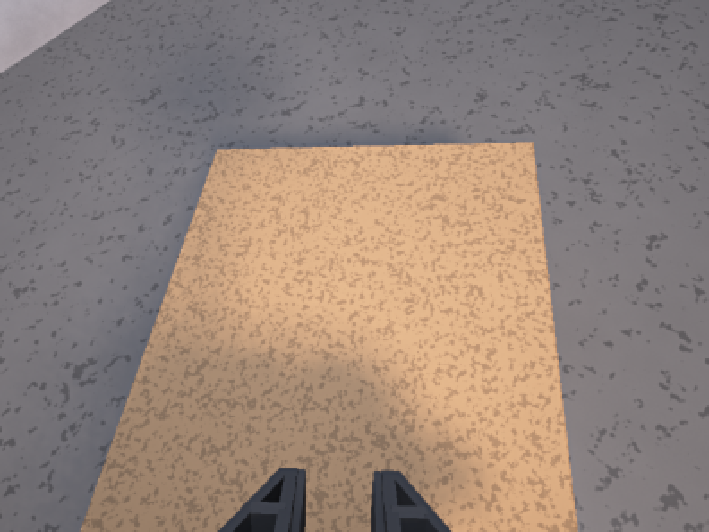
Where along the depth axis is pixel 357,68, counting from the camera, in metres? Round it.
0.38 m.

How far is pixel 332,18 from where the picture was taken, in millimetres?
427 mm.

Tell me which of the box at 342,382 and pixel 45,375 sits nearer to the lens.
The box at 342,382.

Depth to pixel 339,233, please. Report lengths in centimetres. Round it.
21 cm.

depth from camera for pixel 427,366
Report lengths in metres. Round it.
0.18 m.

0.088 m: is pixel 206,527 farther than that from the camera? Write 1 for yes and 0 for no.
1

